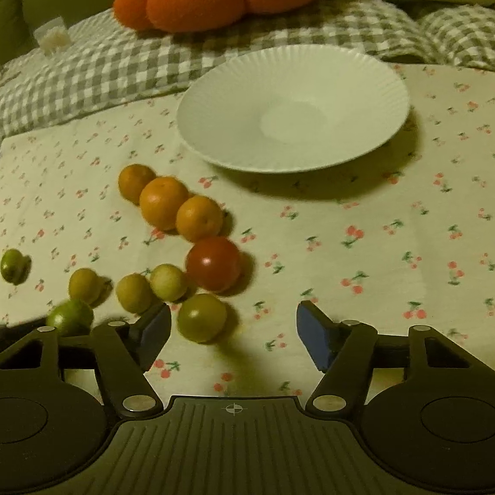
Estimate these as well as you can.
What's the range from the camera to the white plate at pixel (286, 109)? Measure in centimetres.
31.1 cm
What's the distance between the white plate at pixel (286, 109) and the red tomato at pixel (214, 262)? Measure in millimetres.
191 mm
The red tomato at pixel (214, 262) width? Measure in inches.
1.4 in
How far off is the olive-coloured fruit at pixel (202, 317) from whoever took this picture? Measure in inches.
7.4 in
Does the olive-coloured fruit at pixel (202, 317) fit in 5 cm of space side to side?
Yep
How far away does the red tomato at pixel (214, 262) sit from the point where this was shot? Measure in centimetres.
20.3 cm
